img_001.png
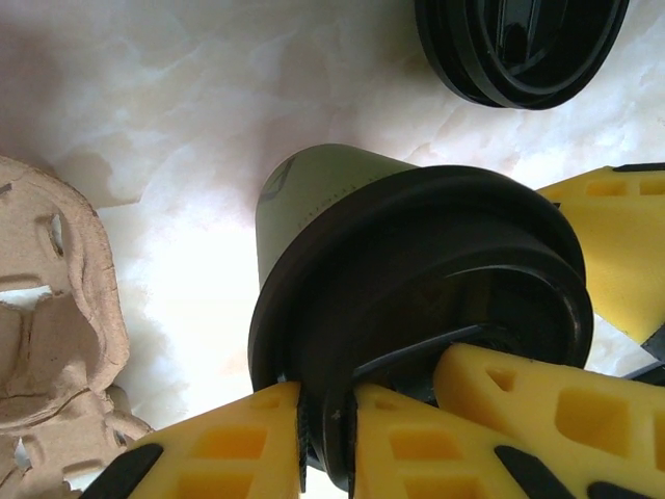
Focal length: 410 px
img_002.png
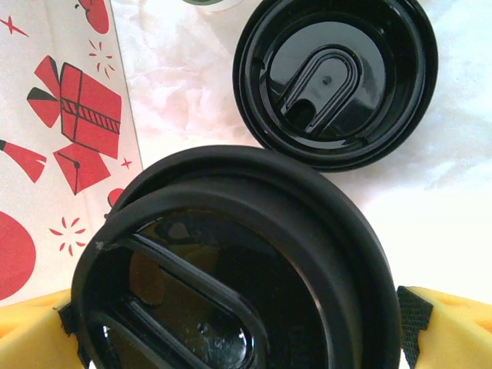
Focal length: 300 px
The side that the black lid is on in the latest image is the right.
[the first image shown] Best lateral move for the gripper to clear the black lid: left.
